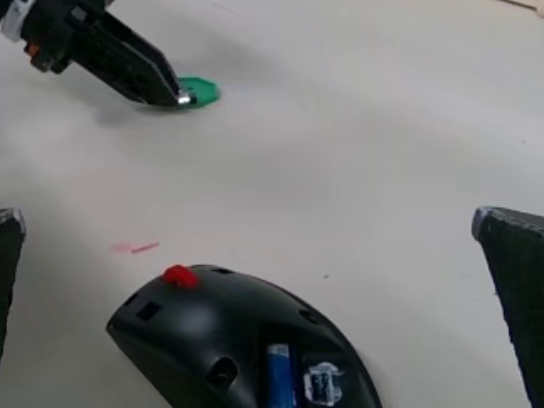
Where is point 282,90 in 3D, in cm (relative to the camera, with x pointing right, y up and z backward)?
(0.6, 8.0, -46.7)

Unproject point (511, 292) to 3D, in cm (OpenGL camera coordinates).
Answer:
(3.4, -1.2, -9.9)

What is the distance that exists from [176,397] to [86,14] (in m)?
0.253

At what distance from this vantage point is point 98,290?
0.921 feet

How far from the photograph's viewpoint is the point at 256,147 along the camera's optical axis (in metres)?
0.393

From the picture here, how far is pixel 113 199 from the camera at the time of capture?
341mm

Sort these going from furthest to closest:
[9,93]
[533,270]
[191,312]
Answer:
1. [9,93]
2. [191,312]
3. [533,270]

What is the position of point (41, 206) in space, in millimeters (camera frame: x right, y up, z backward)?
(-120, -1, -332)

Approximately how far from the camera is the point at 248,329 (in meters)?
0.221

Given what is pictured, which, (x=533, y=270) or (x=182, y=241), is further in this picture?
(x=182, y=241)

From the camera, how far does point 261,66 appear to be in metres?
0.504

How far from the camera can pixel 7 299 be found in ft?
0.304

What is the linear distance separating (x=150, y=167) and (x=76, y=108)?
0.095m

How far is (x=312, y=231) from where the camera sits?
12.71 inches

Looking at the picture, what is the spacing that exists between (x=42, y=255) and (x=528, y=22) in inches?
19.92

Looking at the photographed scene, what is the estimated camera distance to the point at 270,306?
232 millimetres

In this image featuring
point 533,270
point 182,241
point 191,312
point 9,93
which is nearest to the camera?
point 533,270

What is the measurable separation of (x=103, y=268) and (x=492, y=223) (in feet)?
0.719

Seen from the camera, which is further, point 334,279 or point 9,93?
point 9,93

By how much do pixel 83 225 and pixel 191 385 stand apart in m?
0.135

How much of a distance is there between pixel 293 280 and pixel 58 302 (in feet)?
0.334

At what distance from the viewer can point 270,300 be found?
0.235 meters

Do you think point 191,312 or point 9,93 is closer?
point 191,312
